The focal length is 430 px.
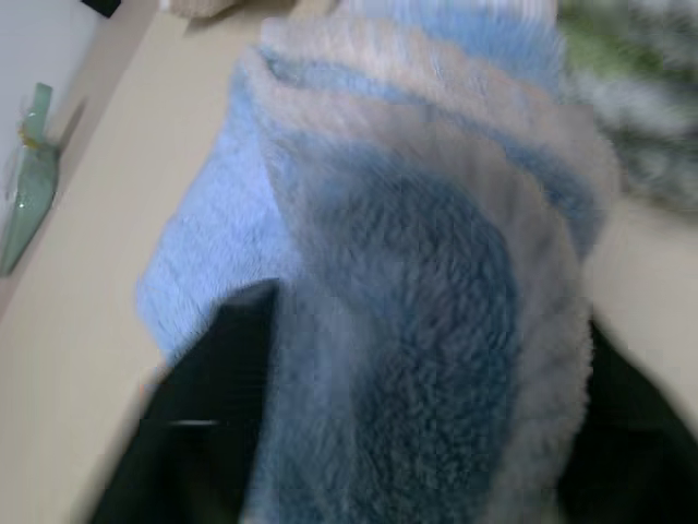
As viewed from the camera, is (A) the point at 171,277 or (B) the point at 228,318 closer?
(B) the point at 228,318

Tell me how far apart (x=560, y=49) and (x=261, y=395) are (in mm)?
86

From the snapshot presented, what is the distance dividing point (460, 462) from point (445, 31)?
0.262 ft

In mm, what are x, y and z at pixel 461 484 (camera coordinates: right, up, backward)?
(17, -32, -61)

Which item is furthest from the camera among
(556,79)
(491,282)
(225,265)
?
(225,265)

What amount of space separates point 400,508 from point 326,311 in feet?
0.113

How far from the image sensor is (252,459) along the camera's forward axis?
0.066 m

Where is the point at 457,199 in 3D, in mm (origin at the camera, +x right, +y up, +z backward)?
(16, 9, -62)

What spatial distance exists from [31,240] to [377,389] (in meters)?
0.492

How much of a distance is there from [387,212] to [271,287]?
0.106ft

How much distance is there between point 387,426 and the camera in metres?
0.065

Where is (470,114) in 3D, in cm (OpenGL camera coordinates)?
(2.2, 2.5, -7.3)

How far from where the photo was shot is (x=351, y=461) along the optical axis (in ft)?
0.228

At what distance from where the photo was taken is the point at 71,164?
16.55 inches

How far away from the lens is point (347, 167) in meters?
0.071

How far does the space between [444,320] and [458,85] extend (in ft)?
0.143

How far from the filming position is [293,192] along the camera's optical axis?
3.30 inches

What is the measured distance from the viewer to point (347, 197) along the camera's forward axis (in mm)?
72

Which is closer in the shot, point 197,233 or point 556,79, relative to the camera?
point 556,79

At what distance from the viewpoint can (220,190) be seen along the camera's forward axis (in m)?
0.126

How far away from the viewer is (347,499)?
0.069 meters

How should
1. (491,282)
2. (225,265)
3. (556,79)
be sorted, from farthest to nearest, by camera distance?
(225,265) > (556,79) > (491,282)
